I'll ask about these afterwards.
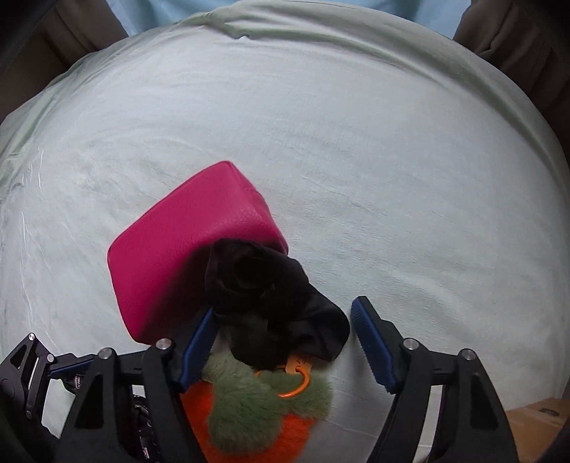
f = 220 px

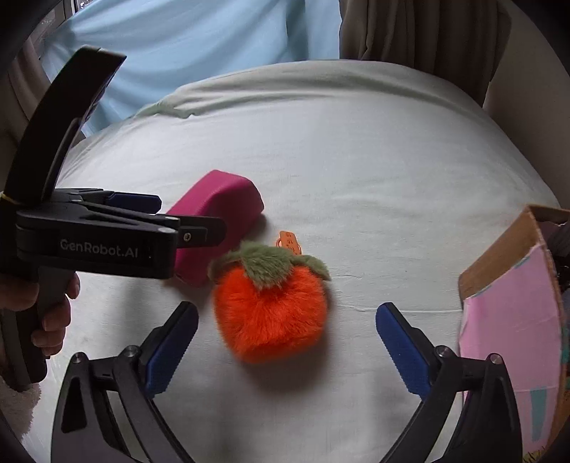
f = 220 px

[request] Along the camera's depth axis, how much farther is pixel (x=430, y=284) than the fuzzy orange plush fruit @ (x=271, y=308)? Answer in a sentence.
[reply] The depth of pixel (x=430, y=284) exceeds that of the fuzzy orange plush fruit @ (x=271, y=308) by 4.2 cm.
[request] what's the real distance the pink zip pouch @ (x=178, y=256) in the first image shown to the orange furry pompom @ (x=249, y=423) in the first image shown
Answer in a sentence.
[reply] Measured point to point, the pink zip pouch @ (x=178, y=256) in the first image shown and the orange furry pompom @ (x=249, y=423) in the first image shown are 7.5 cm apart.
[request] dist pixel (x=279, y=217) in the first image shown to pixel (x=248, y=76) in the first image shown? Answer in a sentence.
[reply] Between pixel (x=279, y=217) in the first image shown and pixel (x=248, y=76) in the first image shown, the distance is 16.5 cm.
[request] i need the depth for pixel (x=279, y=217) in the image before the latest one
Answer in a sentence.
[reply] Measured from the camera, pixel (x=279, y=217) in the image before the latest one is 13.5 cm away.
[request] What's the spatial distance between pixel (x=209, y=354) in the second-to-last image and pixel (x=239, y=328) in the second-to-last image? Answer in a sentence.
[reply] The distance separating pixel (x=209, y=354) in the second-to-last image and pixel (x=239, y=328) in the second-to-last image is roughly 2.0 cm.
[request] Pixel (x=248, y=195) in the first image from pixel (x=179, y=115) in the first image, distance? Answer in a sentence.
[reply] From pixel (x=248, y=195) in the first image to pixel (x=179, y=115) in the first image it is 14.7 cm.
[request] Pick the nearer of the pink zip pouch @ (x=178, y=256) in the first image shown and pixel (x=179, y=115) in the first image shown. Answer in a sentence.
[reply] Between the pink zip pouch @ (x=178, y=256) in the first image shown and pixel (x=179, y=115) in the first image shown, the one that comes first in depth is the pink zip pouch @ (x=178, y=256) in the first image shown.
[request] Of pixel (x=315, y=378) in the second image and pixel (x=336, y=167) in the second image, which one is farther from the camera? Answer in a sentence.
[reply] Between pixel (x=336, y=167) in the second image and pixel (x=315, y=378) in the second image, the object deeper in the scene is pixel (x=336, y=167) in the second image.
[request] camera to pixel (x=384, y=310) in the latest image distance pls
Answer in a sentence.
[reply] Pixel (x=384, y=310) in the latest image appears at a camera distance of 10.4 cm.
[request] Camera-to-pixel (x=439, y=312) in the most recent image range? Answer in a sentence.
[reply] Measured from the camera, pixel (x=439, y=312) in the most recent image is 14.1 cm away.
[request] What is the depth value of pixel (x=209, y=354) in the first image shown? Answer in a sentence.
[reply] The distance between the camera and pixel (x=209, y=354) in the first image shown comes out to 8.6 cm.
